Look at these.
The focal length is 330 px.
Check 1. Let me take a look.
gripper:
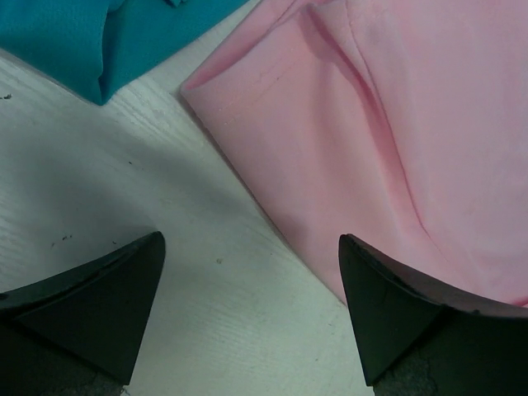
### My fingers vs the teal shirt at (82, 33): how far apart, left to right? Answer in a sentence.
The left/right gap between the gripper fingers and the teal shirt at (82, 33) measures 5.3 centimetres left.

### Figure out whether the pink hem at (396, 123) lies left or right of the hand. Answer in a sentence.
To line up with the pink hem at (396, 123), the gripper must shift right.

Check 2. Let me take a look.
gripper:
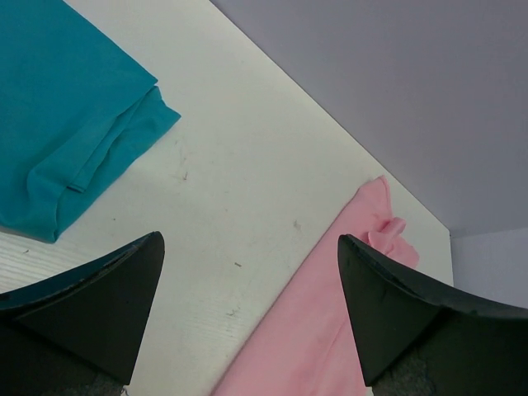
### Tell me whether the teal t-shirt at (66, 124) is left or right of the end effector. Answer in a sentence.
With the gripper as reference, the teal t-shirt at (66, 124) sits to the left.

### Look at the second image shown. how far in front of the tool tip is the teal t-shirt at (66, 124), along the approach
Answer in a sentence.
Ignoring sideways offset, the teal t-shirt at (66, 124) is ahead of the fingertips along the tool axis by 15.5 centimetres.

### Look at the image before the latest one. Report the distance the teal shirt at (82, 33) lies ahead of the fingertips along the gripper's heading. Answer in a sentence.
The along-axis distance from the fingertips to the teal shirt at (82, 33) works out to 2.6 centimetres.

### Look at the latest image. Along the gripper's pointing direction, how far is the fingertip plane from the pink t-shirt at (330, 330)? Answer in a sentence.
Moving straight along its axis, the tool tip reaches the level of the pink t-shirt at (330, 330) after 7.8 centimetres.

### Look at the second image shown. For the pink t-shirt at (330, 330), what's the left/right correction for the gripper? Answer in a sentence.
The TCP must translate sideways to align with the pink t-shirt at (330, 330), by 10.6 centimetres right.

